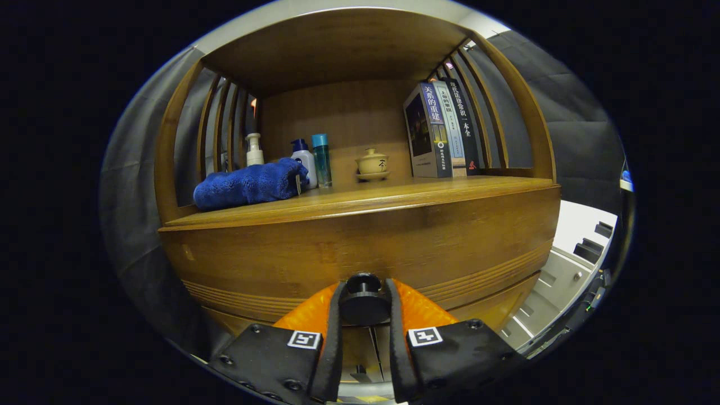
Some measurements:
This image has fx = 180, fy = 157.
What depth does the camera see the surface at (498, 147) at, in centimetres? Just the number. 24.7
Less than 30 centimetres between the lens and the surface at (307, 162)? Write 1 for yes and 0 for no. 0
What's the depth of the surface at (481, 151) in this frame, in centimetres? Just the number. 29.7
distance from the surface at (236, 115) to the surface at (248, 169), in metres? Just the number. 0.296
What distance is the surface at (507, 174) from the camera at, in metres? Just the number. 0.232
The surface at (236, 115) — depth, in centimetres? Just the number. 32.5
